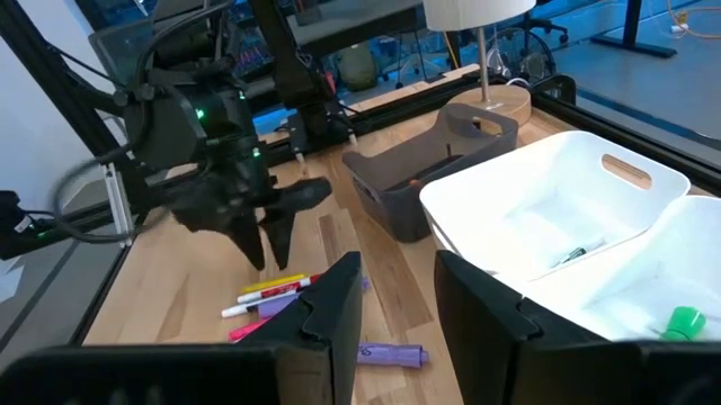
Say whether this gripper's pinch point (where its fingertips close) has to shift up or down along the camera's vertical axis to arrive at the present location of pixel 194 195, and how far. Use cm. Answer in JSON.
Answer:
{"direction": "up", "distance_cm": 2.6}

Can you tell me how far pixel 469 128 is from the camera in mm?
522

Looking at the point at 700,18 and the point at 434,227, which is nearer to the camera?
the point at 434,227

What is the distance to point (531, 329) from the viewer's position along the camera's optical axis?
0.202 ft

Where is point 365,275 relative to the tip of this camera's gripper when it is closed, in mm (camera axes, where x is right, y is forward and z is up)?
(-13, 302, -62)

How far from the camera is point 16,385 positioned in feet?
0.12

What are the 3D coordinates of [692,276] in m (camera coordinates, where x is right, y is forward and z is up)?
(0.266, 0.298, -0.060)

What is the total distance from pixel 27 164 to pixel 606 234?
3556 mm

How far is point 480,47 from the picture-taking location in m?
0.56

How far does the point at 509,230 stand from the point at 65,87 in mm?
674

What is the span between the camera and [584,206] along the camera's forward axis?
396 mm

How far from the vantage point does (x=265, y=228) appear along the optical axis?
0.39 meters

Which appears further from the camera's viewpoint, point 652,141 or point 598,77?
point 598,77

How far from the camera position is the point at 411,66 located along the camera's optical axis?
11.319 feet

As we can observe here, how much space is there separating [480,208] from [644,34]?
11.306 feet

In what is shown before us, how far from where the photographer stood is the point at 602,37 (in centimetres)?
301.9

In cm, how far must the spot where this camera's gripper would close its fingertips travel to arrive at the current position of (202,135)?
24.2

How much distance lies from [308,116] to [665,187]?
21.28 inches

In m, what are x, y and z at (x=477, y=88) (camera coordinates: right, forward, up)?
(0.201, 0.670, 0.211)

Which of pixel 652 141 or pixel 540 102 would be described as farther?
pixel 540 102

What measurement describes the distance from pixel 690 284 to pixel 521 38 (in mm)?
3311

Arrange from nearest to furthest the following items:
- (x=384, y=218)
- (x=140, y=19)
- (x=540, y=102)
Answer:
(x=384, y=218)
(x=540, y=102)
(x=140, y=19)

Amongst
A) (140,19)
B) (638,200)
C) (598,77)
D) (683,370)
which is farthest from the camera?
(598,77)

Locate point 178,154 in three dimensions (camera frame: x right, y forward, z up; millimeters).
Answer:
(-152, 294, 39)

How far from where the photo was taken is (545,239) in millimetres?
380

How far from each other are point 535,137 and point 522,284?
0.34 m

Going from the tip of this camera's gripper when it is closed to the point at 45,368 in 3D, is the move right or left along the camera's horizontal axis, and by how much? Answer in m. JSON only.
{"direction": "left", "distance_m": 0.042}
